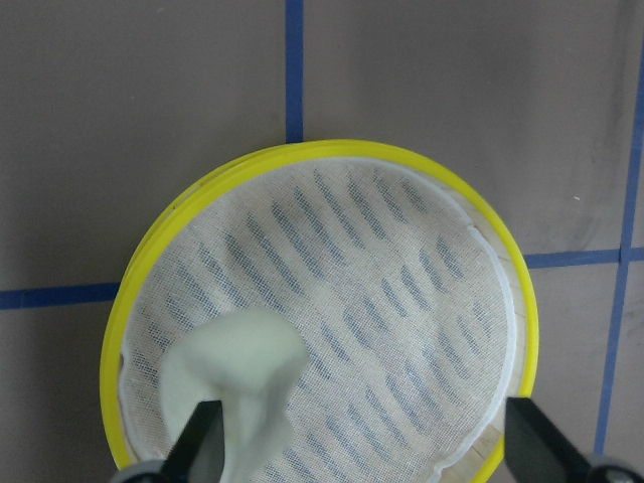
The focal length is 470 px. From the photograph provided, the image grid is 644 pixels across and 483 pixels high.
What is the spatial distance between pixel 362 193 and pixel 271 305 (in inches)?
3.01

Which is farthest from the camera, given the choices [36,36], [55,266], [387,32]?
[387,32]

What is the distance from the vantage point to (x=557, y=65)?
0.968 ft

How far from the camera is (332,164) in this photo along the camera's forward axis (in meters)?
0.231

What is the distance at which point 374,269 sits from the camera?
0.261 metres

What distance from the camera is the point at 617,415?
0.365 m

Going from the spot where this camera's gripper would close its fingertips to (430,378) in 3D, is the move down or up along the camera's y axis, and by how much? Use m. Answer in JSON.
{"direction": "down", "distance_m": 0.023}

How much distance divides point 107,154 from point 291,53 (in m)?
0.110

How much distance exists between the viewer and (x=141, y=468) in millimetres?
121

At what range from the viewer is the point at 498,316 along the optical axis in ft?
0.849

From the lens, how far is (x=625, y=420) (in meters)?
0.368

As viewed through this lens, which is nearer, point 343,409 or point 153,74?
point 153,74

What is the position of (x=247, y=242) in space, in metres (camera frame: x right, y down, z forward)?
(-0.040, 0.001, 0.235)

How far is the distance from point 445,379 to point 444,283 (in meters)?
0.058

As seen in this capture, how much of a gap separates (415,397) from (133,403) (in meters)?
0.156

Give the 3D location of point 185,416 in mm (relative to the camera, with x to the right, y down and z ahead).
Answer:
(-63, 79, 210)

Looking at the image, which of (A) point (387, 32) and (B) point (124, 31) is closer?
(B) point (124, 31)

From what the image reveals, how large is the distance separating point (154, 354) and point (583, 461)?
0.176 meters

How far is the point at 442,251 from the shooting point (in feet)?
0.853

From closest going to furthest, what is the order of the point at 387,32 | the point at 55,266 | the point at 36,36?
the point at 36,36 → the point at 55,266 → the point at 387,32

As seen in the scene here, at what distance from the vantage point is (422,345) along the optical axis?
0.274 m

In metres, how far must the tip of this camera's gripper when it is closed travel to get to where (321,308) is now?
0.099

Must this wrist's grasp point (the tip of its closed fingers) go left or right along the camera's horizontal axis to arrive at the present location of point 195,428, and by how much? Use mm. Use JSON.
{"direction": "left", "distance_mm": 47}

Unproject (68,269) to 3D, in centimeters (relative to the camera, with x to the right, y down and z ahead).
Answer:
(-13.4, 1.5, 24.2)

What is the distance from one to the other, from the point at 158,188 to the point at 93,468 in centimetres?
16.4

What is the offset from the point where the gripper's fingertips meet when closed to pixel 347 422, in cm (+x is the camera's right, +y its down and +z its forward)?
(0.0, 4.7, 10.9)
